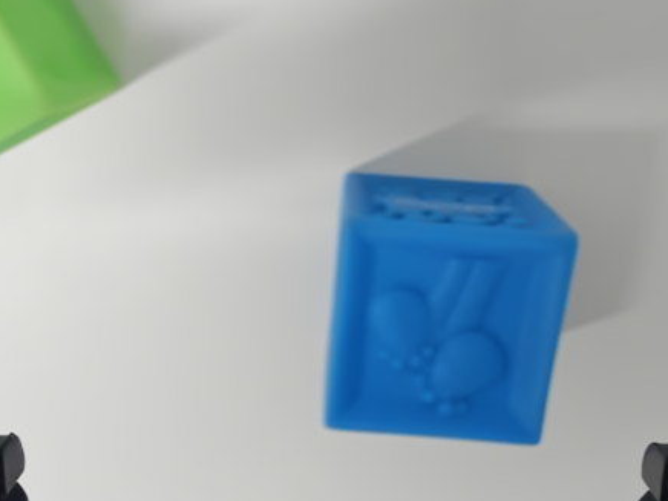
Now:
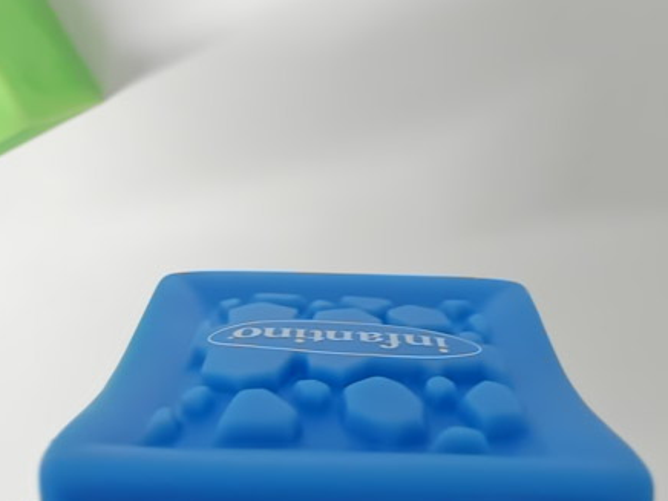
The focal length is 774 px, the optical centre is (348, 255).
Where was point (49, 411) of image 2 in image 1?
[66, 402]
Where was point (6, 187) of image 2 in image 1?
[22, 176]
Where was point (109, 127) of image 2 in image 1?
[126, 115]
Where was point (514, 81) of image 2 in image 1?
[537, 66]
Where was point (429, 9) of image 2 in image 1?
out of view
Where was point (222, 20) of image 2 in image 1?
[241, 5]
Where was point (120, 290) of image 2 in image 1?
[137, 280]
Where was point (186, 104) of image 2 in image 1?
[204, 91]
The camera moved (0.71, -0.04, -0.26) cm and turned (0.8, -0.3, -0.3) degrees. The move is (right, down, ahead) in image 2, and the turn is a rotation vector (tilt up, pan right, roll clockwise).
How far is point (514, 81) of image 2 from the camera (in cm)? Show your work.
Same point in image 1: (537, 66)
Lens distortion: small
Without the rotation = (537, 66) rotated by (-0.8, 0.3, 0.3) degrees = (542, 78)
Parallax in x = 542 - 514 = 28 px
Pixels from centre = 542 - 348 = 194 px
Depth = (focal length * move right - pixels from centre * move ahead) / parallax = (774 * 0.71 - 194 * (-0.26)) / 28 = (549.54 - (-50.44)) / 28 = 599.98 / 28 = 21.4 cm
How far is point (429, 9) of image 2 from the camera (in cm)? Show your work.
Same point in image 1: out of view, so can't triangulate
Depth by eye ~ 21.6 cm
